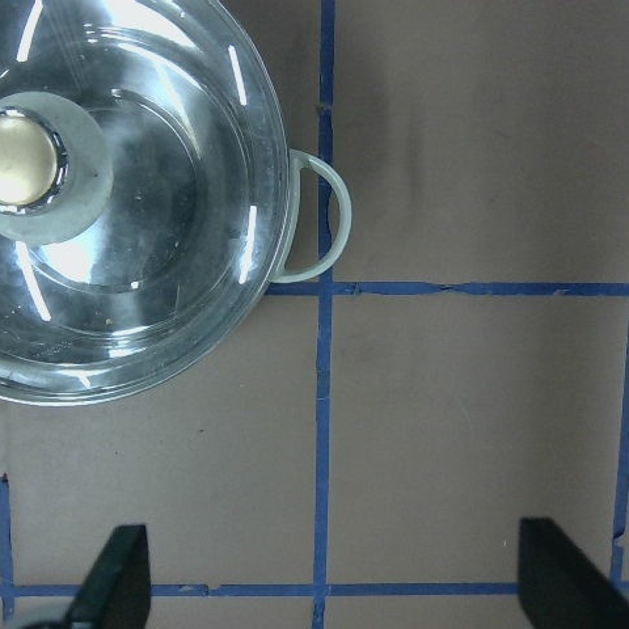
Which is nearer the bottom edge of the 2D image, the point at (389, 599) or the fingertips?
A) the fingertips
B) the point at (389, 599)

B) the point at (389, 599)

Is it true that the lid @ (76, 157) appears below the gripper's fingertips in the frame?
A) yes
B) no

B) no

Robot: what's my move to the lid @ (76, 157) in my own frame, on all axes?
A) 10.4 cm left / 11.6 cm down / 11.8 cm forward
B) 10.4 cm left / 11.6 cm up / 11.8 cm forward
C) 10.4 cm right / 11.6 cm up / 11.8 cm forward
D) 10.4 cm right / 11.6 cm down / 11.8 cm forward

B) 10.4 cm left / 11.6 cm up / 11.8 cm forward

